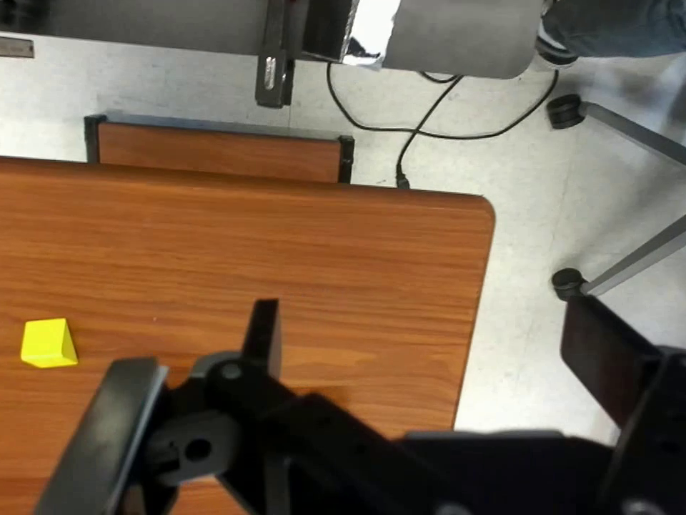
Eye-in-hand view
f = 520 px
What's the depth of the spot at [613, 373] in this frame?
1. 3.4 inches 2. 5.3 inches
2.
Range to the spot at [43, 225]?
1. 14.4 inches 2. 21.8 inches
1.
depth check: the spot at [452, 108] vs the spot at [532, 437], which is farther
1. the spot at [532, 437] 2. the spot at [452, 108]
2.
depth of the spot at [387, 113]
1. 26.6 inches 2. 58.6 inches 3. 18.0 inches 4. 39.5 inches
4.
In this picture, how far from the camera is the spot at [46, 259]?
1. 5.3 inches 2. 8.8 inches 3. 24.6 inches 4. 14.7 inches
4.
